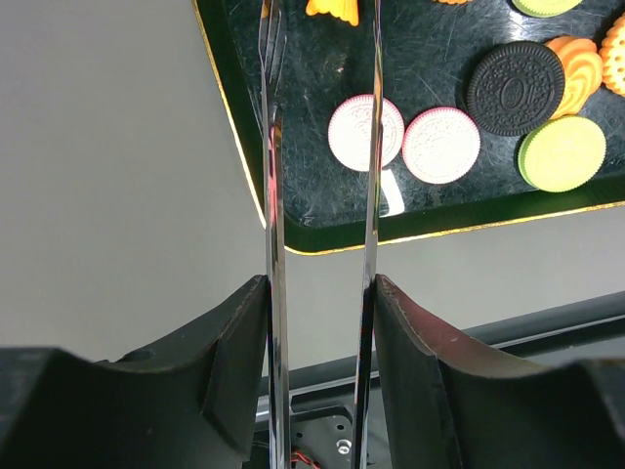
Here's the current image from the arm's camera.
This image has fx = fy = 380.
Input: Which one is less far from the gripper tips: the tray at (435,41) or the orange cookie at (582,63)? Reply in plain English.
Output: When the tray and the orange cookie at (582,63) are compared by distance to the fingertips, the closer is the tray.
